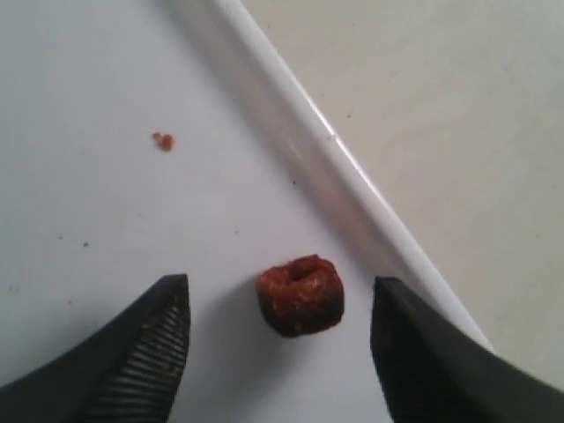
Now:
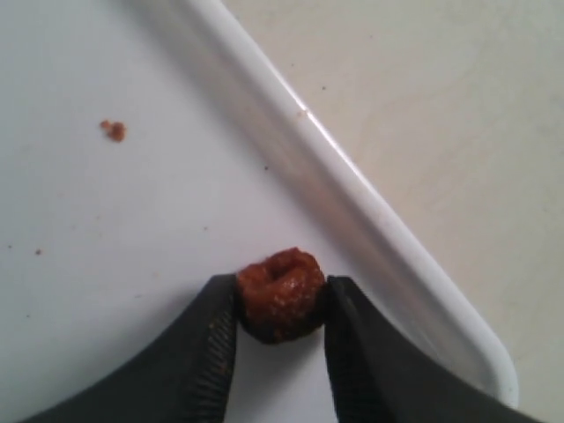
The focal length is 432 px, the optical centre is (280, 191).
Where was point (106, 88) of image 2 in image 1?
[160, 104]
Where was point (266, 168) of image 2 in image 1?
[294, 183]
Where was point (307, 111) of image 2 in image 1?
[335, 136]
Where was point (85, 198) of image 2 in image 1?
[133, 199]
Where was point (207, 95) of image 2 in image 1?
[248, 116]
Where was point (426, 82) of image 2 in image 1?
[439, 117]
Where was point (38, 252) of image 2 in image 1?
[85, 244]
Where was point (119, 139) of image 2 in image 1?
[167, 149]
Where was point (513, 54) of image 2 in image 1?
[516, 98]
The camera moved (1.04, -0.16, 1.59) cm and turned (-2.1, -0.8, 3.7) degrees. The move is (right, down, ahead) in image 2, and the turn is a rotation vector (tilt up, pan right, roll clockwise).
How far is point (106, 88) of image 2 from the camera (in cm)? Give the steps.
In image 1: (160, 104)
Lens distortion: small
Corrected for the turn = (160, 104) rotated by (2.1, 0.8, -3.7) degrees = (160, 96)
Shift in x = 160 - 106 = 54 px
Pixels from centre = 160 - 280 = -120 px
Depth = (focal length * move right - pixels from centre * move ahead) / shift = (432 * 1.04 - (-120) * 1.59) / 54 = (449.28 - (-190.8)) / 54 = 640.08 / 54 = 11.9 cm
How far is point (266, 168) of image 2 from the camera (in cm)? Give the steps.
In image 1: (294, 183)
Lens distortion: small
Corrected for the turn = (294, 183) rotated by (2.1, 0.8, -3.7) degrees = (299, 166)
Shift in x = 299 - 266 = 33 px
Pixels from centre = 299 - 280 = 19 px
Depth = (focal length * move right - pixels from centre * move ahead) / shift = (432 * 1.04 - 19 * 1.59) / 33 = (449.28 - 30.21) / 33 = 419.07 / 33 = 12.7 cm
